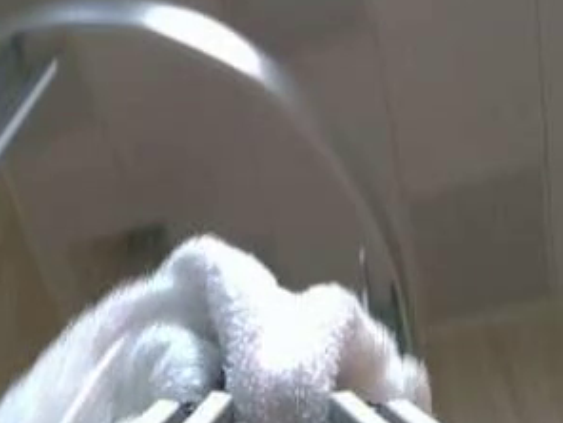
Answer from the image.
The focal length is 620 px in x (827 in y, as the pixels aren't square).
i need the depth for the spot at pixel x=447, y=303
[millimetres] It's roughly 1454 mm from the lens.
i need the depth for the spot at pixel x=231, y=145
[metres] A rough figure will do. Maybe 1.33 m.
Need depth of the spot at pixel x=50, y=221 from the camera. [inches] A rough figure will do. Close to 56 in.
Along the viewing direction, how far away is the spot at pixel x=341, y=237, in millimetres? Close to 1399 mm.
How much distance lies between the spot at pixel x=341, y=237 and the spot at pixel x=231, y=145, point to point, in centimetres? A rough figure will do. About 29 cm, straight-line.
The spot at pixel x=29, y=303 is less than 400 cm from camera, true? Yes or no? Yes.
